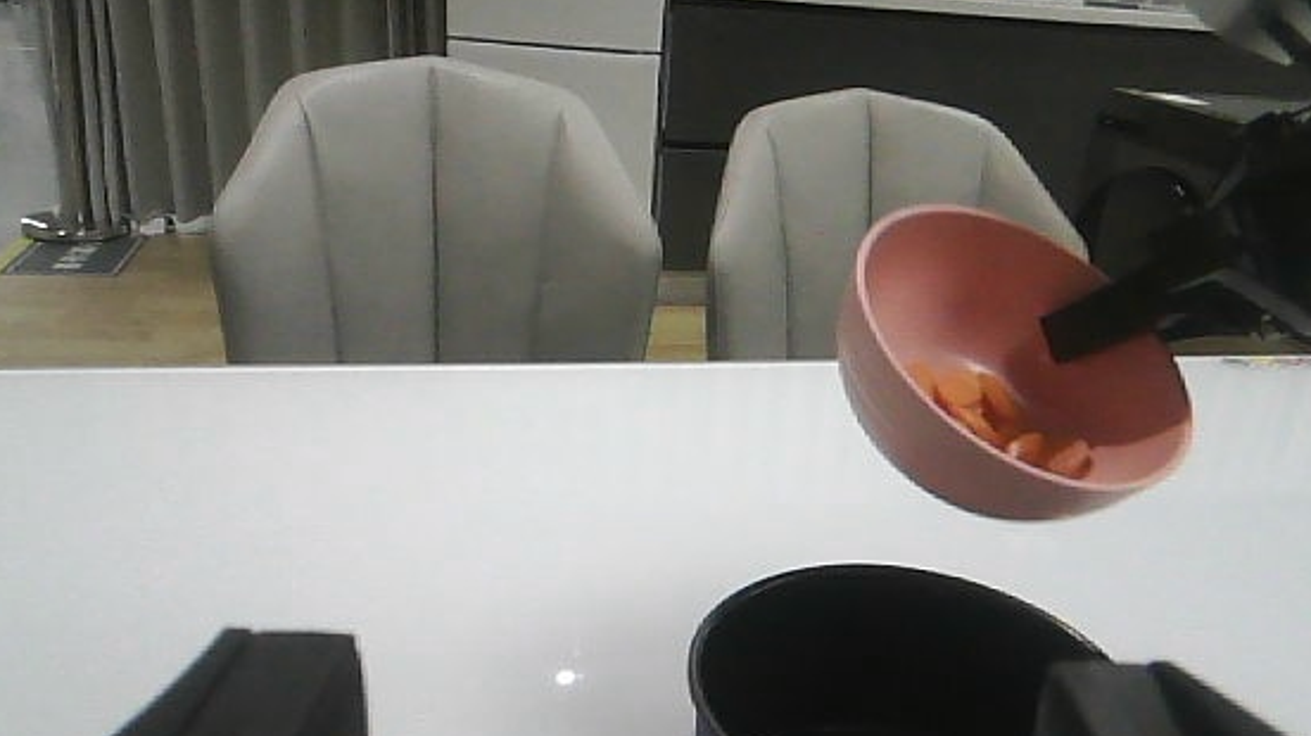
Operator: Based on the image, is the pink bowl @ 955,283 less than 6 cm across?
A. No
B. Yes
Robot: A
Operator: select left or right: which way must the pink bowl @ 955,283 move to be horizontally centred in the image?
A. left
B. right
Robot: A
